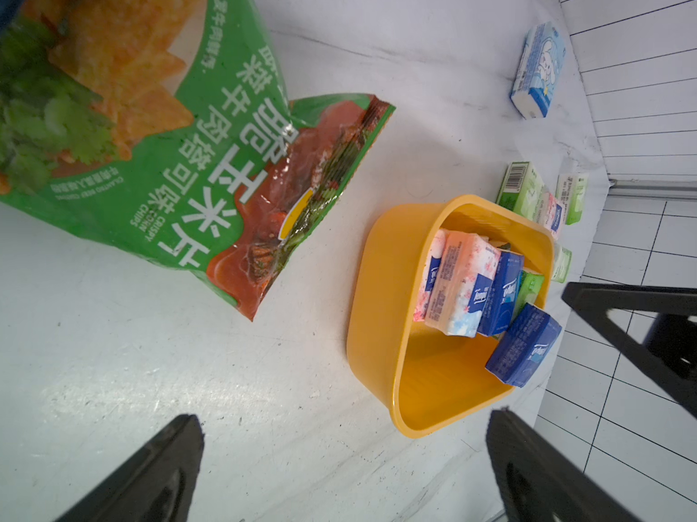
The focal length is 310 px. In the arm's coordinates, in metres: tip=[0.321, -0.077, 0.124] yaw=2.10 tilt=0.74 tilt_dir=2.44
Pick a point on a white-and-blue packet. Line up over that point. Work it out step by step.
White-and-blue packet: pixel (537, 71)
Where the gripper would land: (214, 311)
Offset right in the image ~ 0.331 m
Offset up in the image ~ 0.166 m
Image right, in the arm's axes = (cos(yaw), sin(yaw)) = (cos(2.10), sin(2.10)) = (-0.505, 0.863)
Image up, in the arm's axes = (-sin(yaw), cos(yaw)) = (-0.863, -0.505)
Move = offset right * image right + offset up * image up = 0.331 * (-0.505, 0.863) + 0.166 * (-0.863, -0.505) = (-0.310, 0.202) m
Goal = tip + move = (0.321, -0.077) + (-0.310, 0.202) = (0.011, 0.125) m
Distance to move = sqrt((-0.310)**2 + 0.202**2) = 0.370 m
Lined up to begin with (within 0.02 m)? 0.370 >= 0.02, so no
